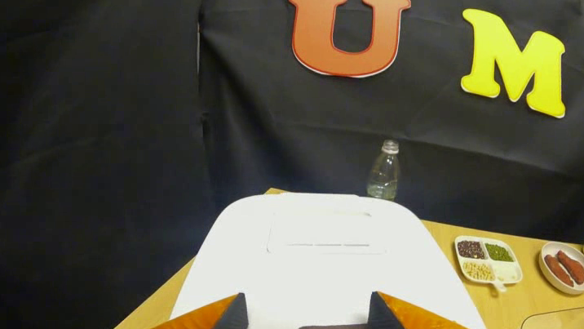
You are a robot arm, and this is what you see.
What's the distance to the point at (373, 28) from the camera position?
Approximately 532 mm.
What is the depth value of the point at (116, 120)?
Approximately 514 mm.
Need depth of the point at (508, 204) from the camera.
Approximately 523 mm.
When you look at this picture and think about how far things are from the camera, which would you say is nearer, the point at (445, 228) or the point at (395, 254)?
The point at (395, 254).
